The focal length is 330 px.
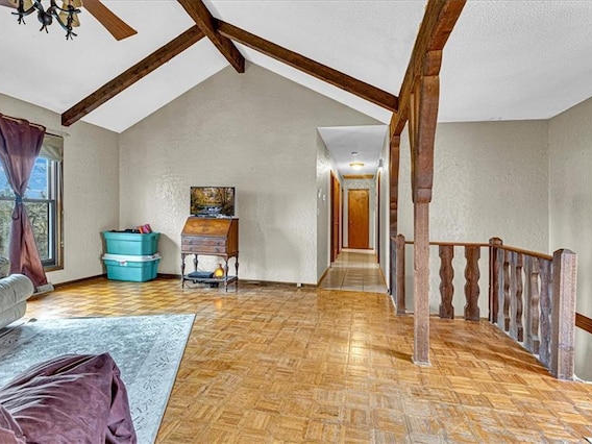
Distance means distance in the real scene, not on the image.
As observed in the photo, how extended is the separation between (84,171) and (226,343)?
13.6 feet

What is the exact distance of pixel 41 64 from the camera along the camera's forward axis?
13.0 feet

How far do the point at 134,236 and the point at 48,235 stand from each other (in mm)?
1149

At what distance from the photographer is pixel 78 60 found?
13.6ft

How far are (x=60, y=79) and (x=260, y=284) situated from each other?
3913 millimetres

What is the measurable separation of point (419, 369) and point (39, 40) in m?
4.95

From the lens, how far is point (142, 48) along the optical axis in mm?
4416

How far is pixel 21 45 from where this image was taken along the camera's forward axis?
11.8ft

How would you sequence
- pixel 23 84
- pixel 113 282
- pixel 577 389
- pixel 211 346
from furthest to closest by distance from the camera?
pixel 113 282
pixel 23 84
pixel 211 346
pixel 577 389

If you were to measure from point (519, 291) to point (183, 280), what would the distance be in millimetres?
4332

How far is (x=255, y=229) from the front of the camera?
5.37 m

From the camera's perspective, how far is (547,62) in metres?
2.74

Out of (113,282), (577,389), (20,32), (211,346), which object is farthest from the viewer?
(113,282)

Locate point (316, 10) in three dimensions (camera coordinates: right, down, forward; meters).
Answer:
(0.18, -1.85, 2.91)

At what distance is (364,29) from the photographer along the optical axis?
9.34 feet

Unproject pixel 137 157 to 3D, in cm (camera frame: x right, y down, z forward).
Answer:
(-281, -113, 588)

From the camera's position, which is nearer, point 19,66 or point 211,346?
point 211,346

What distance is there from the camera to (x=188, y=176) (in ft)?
18.4

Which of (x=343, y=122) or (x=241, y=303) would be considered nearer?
(x=241, y=303)

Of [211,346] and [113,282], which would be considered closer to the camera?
[211,346]

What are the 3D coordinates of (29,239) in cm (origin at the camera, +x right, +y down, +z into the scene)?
(-346, 22, 432)

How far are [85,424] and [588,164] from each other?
4.63m

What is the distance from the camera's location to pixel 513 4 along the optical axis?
6.93ft
